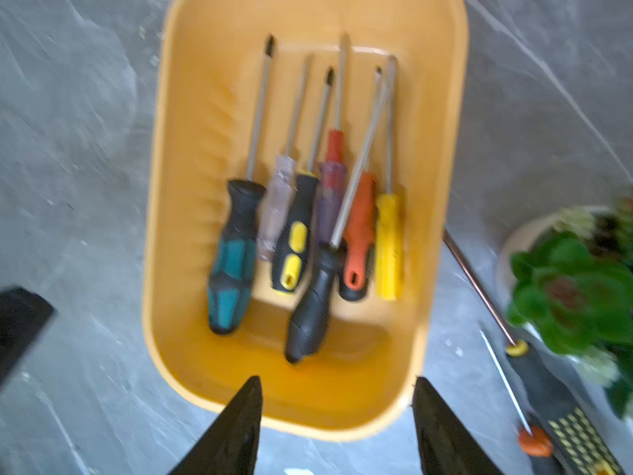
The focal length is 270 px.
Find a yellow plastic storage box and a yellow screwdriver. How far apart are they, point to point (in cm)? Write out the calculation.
Yellow plastic storage box: pixel (331, 398), depth: about 17.7 cm
Yellow screwdriver: pixel (389, 246), depth: about 17.8 cm
Offset across the image: about 10.2 cm
Depth offset = 17.8 - 17.7 = 0.1 cm
Distance = sqrt(offset across the image^2 + depth offset^2) = sqrt(10.2^2 + 0.1^2) = 10.2 cm
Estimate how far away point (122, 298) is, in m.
0.241
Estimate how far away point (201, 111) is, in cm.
18.8
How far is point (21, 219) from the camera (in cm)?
25.6
